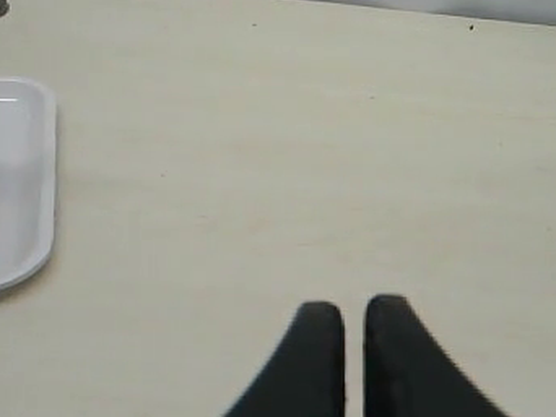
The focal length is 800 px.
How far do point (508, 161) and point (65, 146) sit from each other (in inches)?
10.85

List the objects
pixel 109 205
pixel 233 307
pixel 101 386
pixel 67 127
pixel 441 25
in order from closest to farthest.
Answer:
pixel 101 386 < pixel 233 307 < pixel 109 205 < pixel 67 127 < pixel 441 25

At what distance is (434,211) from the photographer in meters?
0.460

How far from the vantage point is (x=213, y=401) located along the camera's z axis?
341 millimetres

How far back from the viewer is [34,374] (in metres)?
0.345

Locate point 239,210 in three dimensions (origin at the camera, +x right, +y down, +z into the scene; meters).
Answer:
(-0.021, 0.001, 0.445)

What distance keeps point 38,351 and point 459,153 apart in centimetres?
28.8

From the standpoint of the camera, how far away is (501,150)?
0.522 metres

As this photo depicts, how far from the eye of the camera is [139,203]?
44.2 cm

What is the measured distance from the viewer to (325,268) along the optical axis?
412 mm

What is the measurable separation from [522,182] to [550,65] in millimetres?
185

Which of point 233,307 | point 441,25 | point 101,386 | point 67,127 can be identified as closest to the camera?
point 101,386

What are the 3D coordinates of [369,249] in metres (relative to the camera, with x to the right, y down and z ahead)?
(0.049, 0.022, 0.428)

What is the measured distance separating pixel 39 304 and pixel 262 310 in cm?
10.2

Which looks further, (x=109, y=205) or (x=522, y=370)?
(x=109, y=205)

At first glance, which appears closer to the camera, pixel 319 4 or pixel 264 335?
pixel 264 335

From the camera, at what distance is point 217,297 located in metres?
0.390

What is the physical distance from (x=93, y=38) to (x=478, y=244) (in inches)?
12.85

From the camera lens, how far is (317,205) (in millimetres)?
455

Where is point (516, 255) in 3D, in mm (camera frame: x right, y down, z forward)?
(131, 26, 436)

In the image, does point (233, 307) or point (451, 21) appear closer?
point (233, 307)

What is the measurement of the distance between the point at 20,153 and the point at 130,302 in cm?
13.8

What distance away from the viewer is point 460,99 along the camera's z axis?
1.875ft
